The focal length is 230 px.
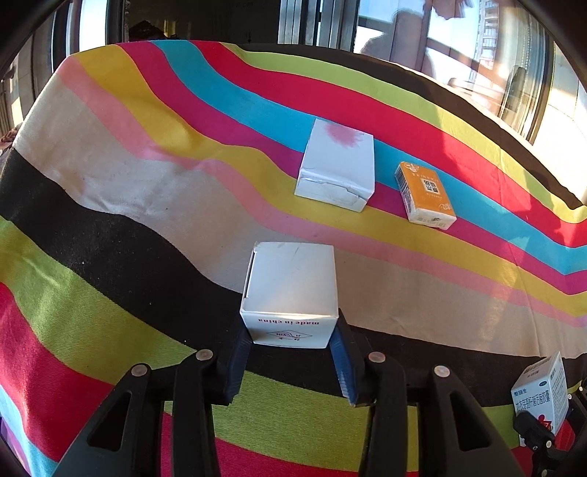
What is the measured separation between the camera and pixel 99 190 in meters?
0.113

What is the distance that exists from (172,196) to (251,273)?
0.250 ft

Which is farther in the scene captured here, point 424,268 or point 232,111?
point 232,111

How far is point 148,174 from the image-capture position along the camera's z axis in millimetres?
126

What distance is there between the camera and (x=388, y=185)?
0.737 feet

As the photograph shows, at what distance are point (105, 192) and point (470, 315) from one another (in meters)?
0.287

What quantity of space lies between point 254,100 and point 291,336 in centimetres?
26.1

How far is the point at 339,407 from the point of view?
96mm

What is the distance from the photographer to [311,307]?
0.087 m

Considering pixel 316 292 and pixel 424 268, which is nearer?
pixel 316 292

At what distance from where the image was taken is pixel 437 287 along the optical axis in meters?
0.150

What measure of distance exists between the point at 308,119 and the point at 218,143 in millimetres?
114

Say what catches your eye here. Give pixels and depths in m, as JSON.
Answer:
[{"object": "orange packet", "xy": [426, 195], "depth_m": 0.188}, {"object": "pink stain", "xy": [345, 134], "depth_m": 0.195}, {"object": "striped tablecloth", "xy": [146, 191], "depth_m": 0.117}, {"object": "small white cube box", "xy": [291, 283], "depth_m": 0.094}]

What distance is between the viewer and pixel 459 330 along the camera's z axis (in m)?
0.125

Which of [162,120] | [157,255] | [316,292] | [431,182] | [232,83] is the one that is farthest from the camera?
[232,83]

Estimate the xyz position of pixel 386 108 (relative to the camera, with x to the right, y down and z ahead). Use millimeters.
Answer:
(128, -193, 236)

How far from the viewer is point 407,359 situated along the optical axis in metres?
0.113

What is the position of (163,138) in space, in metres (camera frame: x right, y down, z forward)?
(-0.106, -0.097, 0.150)
